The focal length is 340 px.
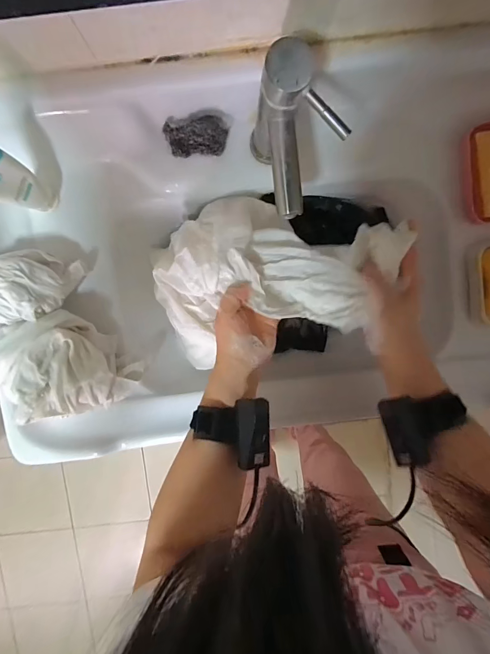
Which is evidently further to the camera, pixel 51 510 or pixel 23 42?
pixel 51 510

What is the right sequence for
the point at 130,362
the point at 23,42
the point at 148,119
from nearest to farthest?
1. the point at 23,42
2. the point at 148,119
3. the point at 130,362

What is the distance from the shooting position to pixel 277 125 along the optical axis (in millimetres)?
363

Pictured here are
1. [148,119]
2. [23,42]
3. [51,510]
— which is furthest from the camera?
[51,510]

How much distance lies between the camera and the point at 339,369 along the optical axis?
561 mm

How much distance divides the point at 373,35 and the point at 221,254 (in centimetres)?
29.7

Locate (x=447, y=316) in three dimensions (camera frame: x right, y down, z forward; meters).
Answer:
(0.304, -0.015, 0.514)

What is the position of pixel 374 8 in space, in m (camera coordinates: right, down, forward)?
(0.137, -0.337, 0.362)

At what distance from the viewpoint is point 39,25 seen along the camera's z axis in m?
0.342

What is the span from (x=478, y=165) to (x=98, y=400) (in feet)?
1.976

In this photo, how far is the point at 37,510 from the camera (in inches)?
49.52

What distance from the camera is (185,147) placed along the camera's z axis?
1.501ft

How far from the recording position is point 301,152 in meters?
0.479

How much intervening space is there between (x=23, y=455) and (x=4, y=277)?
0.795 ft

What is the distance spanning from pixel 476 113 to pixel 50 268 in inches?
24.02

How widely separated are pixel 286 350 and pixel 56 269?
0.357 m

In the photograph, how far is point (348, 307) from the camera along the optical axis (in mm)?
409

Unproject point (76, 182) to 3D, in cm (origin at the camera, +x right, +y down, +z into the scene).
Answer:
(-23.1, -19.7, 46.6)

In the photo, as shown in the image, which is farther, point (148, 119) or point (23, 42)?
point (148, 119)

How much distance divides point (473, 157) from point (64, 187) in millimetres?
557

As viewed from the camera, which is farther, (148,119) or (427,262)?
(427,262)

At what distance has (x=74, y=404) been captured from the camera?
436 millimetres

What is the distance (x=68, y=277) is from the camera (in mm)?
451
